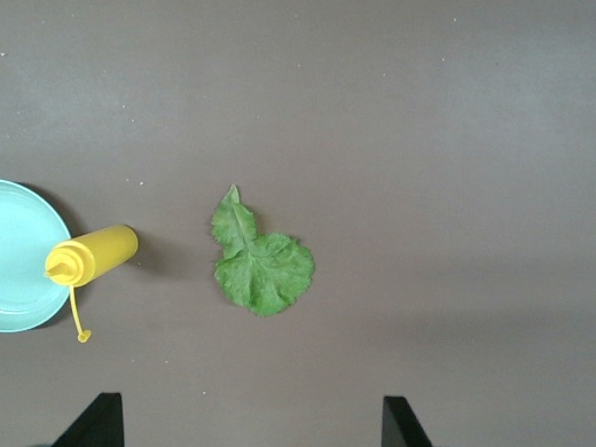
Can you tell how far pixel x=480, y=240 is from the camera, in centimeters?
57.4
Can you tell how far pixel x=422, y=328 is from the camera, in centimeters?
58.8
Can you tell how far pixel x=185, y=196 is from the camera, in centimeters?
56.2
Can you tell how far pixel x=387, y=190 is from the camera, in centimeters?
56.5
Can you tell how far pixel x=45, y=22 is from the camera, in centimeters?
53.2
Can you tell how far pixel x=310, y=67 is from the camera, in centimeters?
54.3
